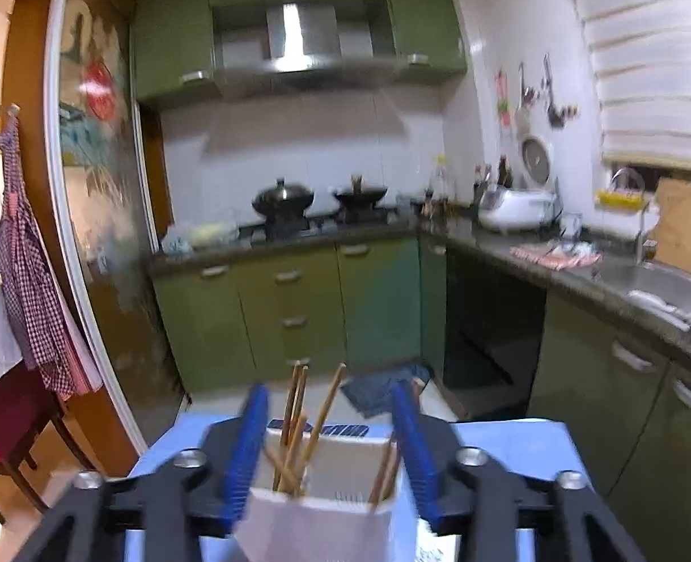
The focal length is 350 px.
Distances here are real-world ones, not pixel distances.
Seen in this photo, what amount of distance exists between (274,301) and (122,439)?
3.013 ft

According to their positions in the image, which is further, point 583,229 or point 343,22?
point 343,22

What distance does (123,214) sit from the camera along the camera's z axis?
1.288 meters

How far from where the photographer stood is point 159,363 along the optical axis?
1.434m

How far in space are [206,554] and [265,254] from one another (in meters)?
1.343

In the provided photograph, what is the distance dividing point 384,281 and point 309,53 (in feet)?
4.111

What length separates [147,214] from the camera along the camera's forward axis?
155.0 centimetres

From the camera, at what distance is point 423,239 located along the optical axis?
1.586 metres

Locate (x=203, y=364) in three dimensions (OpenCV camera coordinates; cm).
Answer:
(-71.6, 41.8, 162.9)

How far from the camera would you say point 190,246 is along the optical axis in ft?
5.422

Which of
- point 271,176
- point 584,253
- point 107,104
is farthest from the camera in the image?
point 271,176

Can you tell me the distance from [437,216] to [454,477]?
6.035ft

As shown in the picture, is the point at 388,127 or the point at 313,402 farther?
the point at 388,127

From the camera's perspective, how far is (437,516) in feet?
0.195

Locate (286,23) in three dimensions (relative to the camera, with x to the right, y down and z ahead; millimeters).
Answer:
(-284, -1375, 1465)

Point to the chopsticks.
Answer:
[296, 432]

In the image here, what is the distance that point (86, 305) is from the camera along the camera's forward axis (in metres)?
0.888

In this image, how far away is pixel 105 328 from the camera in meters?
1.013
